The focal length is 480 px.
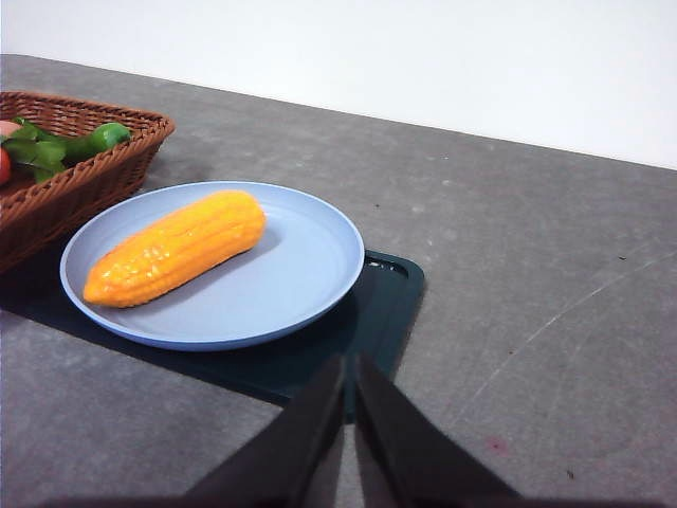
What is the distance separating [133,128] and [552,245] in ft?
1.34

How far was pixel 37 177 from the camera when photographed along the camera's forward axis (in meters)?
0.41

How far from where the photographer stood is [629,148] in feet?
2.13

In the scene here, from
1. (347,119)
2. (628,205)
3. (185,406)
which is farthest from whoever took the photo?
(347,119)

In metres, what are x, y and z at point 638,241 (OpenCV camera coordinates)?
(0.279, -0.010, 0.459)

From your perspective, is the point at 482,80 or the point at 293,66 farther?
the point at 293,66

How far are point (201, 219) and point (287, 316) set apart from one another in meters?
0.09

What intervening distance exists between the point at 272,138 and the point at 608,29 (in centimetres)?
43.9

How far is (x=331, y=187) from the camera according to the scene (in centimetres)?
50.9

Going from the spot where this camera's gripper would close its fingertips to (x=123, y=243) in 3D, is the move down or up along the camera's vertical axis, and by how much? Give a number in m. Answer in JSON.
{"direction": "up", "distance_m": 0.035}

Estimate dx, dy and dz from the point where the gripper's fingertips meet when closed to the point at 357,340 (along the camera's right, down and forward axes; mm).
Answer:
(5, 27, 184)

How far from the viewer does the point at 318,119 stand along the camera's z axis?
71.2 centimetres

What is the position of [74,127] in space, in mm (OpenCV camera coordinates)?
(-271, -125, 477)

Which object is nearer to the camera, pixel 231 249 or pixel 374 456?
pixel 374 456

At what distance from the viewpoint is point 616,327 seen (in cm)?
34.4

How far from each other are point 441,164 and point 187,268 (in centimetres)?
37.9

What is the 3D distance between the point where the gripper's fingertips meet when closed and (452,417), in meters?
0.16

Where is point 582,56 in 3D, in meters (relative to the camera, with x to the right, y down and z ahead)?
(0.300, -0.250, 0.611)

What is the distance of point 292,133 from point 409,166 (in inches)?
6.85

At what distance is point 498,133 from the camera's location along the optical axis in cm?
68.9

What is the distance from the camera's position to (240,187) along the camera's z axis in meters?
0.41

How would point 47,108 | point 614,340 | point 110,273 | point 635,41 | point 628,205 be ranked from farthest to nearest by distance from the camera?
point 635,41
point 628,205
point 47,108
point 614,340
point 110,273

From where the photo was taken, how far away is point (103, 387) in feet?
0.85

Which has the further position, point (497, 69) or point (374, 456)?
point (497, 69)

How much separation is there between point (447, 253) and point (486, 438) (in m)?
0.19

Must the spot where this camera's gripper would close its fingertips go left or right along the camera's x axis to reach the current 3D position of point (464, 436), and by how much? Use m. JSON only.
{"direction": "right", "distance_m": 0.062}

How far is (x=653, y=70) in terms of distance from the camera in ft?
1.95
